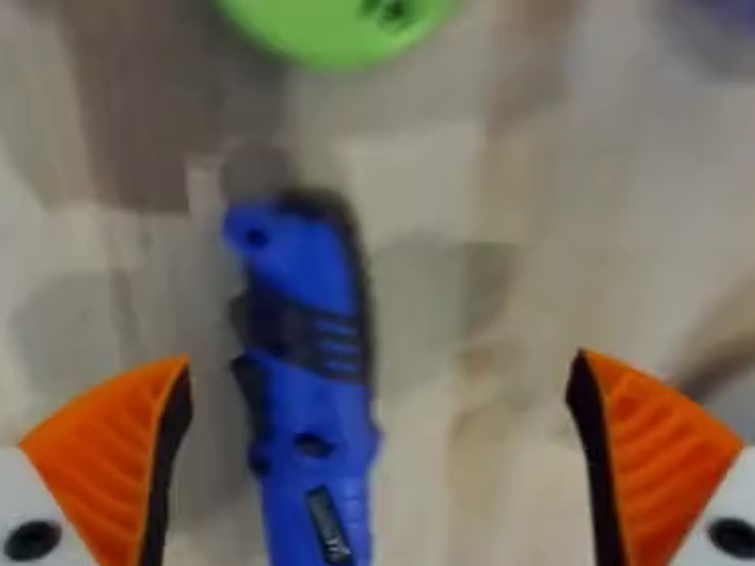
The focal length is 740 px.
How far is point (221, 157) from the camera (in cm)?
24.6
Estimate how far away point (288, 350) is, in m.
0.252
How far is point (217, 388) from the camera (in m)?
0.295
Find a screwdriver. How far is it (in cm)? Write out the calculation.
Position in the image: (304, 420)
Endpoints: (248, 408), (372, 399)
Size in pixels = sqrt((372 - 248)^2 + (408 - 399)^2) = 124 px
Real size: about 4.6 cm
Depth = focal length * real size / size in pixels = 740 * 4.6 / 124 = 27.5 cm
